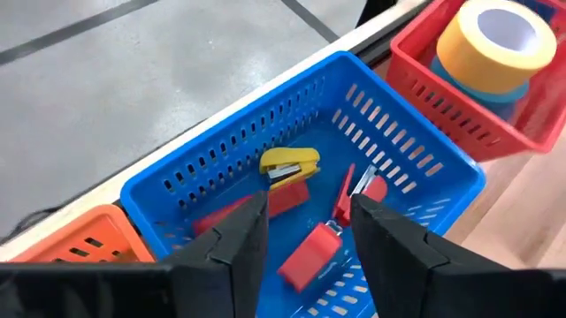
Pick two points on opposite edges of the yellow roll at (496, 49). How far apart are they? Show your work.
True size ≈ 5.8 cm
Opposite edges: (451, 19), (533, 75)
Size in pixels = √((533 − 451)² + (75 − 19)²) = 99 px
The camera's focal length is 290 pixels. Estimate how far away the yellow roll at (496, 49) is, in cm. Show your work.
Depth = focal length × true size ÷ size in pixels = 290 × 5.8 ÷ 99 = 17.0 cm
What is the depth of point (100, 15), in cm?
120.6
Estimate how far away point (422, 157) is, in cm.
16.9
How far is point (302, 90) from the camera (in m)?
0.17
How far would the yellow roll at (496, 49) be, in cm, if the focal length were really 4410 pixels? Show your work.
Depth = focal length × true size ÷ size in pixels = 4410 × 5.8 ÷ 99 = 258.4 cm
